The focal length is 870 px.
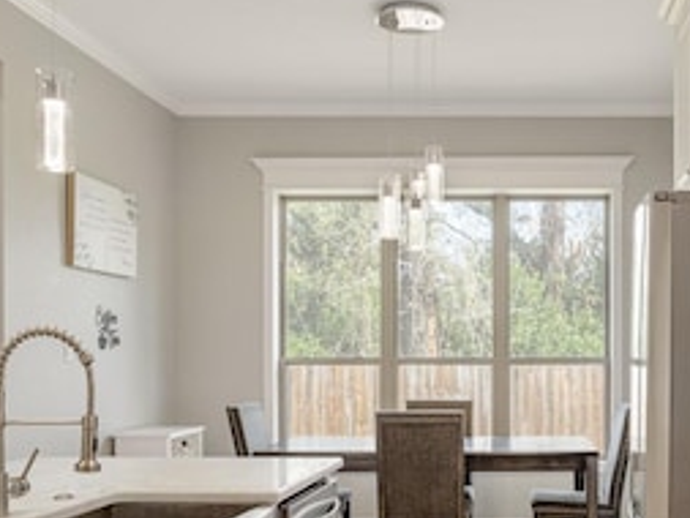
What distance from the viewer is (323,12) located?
448 centimetres

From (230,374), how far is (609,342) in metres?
2.55

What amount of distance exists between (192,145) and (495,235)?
6.92 ft

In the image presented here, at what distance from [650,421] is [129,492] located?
1525 mm

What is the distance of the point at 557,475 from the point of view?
5.54 meters

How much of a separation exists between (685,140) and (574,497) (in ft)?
6.57

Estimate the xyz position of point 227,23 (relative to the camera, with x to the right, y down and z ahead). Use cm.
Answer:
(-54, -116, 475)

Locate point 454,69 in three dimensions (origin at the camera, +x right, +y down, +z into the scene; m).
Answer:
(0.66, -1.08, 5.16)

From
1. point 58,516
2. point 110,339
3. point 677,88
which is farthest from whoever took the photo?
point 110,339

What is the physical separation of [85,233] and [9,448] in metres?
1.22

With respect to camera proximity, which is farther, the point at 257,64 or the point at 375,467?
the point at 257,64

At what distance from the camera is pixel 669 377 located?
253cm

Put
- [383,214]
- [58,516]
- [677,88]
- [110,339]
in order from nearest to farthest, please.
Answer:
[58,516], [677,88], [383,214], [110,339]

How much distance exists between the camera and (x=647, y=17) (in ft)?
13.8

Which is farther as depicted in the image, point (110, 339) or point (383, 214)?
point (110, 339)

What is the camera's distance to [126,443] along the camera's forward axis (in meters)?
5.15

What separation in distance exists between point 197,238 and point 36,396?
6.54 ft

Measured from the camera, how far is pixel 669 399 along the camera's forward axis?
8.29 feet

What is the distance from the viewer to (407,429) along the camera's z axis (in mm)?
4246

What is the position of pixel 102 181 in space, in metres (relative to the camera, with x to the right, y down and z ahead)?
(-1.27, -0.39, 5.18)

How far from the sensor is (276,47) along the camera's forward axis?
5.04m

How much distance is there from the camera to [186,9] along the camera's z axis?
4.61m

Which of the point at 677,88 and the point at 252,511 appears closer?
the point at 252,511
